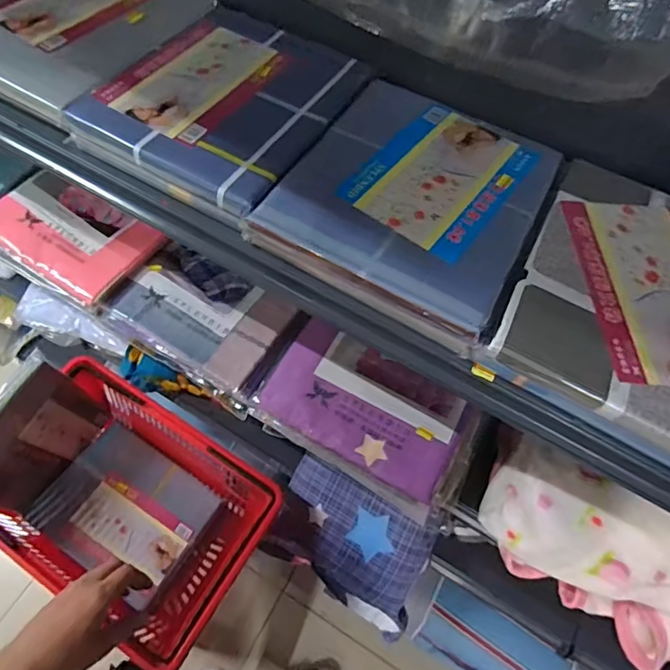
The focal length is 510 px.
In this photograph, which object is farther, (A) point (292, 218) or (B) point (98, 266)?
(B) point (98, 266)

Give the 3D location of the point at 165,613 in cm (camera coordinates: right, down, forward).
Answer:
(-31.8, 52.0, 94.4)

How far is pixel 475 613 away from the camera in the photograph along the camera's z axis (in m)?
1.16

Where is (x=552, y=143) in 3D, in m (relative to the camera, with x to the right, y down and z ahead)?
(0.245, -0.220, 0.607)

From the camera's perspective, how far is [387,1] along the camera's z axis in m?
0.24

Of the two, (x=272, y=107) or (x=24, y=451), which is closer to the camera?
(x=272, y=107)

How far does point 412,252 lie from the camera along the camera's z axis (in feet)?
1.61

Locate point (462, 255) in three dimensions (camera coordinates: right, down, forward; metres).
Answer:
(0.118, -0.075, 0.496)

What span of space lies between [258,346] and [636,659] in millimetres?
652

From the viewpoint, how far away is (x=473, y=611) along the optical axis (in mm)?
1164

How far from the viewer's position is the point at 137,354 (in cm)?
107.4

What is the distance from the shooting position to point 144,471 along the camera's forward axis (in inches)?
38.90

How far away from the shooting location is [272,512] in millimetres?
854

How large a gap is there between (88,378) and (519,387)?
30.58 inches

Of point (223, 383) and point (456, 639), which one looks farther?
point (456, 639)

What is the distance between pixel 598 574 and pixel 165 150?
2.328 ft

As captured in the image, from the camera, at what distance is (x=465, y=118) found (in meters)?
0.60

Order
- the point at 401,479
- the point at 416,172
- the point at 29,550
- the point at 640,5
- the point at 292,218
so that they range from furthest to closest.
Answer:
the point at 29,550 → the point at 401,479 → the point at 416,172 → the point at 292,218 → the point at 640,5

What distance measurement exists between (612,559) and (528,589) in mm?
458

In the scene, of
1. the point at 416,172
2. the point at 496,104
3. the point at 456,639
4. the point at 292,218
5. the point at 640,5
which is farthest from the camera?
the point at 456,639

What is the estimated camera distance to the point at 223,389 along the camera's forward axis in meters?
0.75

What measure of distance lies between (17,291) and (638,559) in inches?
53.45

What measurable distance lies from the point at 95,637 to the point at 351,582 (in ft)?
1.79
